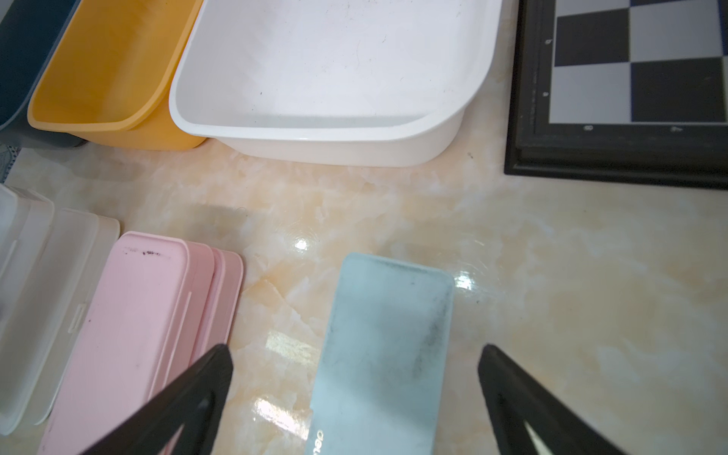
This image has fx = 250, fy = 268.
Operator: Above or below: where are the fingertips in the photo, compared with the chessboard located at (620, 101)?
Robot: below
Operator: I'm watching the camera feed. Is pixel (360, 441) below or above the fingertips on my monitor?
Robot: below
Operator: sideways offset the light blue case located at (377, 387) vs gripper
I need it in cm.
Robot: right by 1.0
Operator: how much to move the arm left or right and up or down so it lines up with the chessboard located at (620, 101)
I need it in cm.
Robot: right by 14.4 and up by 7.9
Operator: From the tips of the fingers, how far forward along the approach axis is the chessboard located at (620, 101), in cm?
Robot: 9.1
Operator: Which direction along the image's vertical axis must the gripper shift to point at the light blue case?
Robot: down
